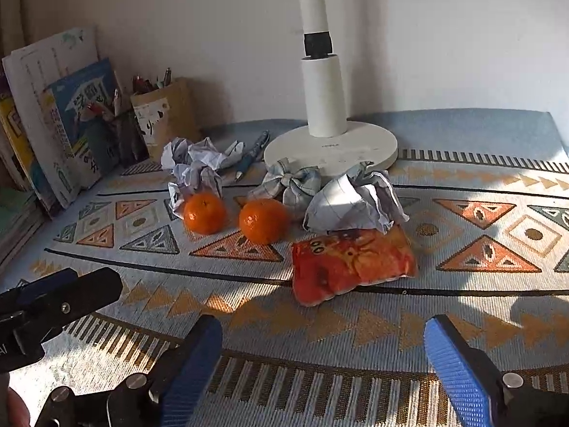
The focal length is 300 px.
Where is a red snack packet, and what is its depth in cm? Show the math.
Pixel: (335, 263)
Edges: (293, 277), (408, 244)
Size in the image = √((408 − 293)² + (277 − 244)²) = 120 px
Real size ≈ 7.9 cm
Distance from the camera = focal length × real size ÷ size in the image = 300 × 7.9 ÷ 120 = 19.8 cm
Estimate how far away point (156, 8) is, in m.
0.32
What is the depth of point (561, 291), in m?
0.16
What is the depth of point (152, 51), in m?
0.38
